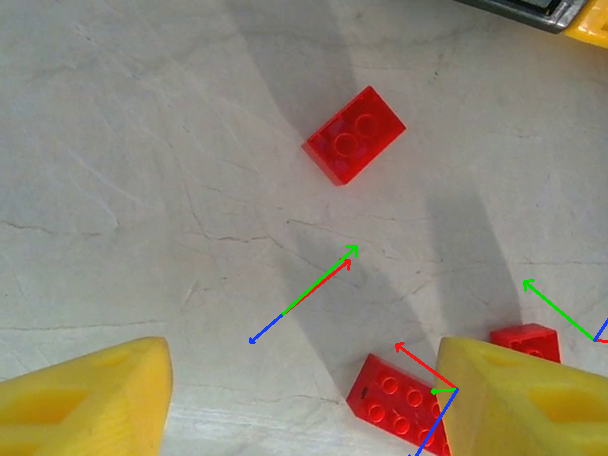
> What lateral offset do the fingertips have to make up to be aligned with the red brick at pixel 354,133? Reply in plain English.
That's 0.029 metres to the right.
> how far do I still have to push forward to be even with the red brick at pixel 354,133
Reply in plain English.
Looks like 0.165 metres.
